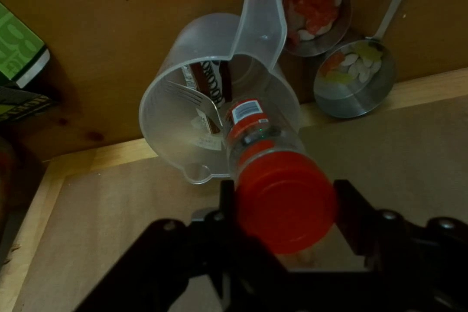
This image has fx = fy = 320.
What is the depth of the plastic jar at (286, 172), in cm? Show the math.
Actual span ≈ 4.1 cm
Edges: (235, 181), (318, 167)
Span in the image = √((318 - 235)² + (181 - 167)²) = 84 px
Depth = focal length × actual span / span in the image = 320 × 4.1 / 84 = 15.6 cm
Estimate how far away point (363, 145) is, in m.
0.338
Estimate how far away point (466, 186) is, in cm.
27.8
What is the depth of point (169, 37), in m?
0.345
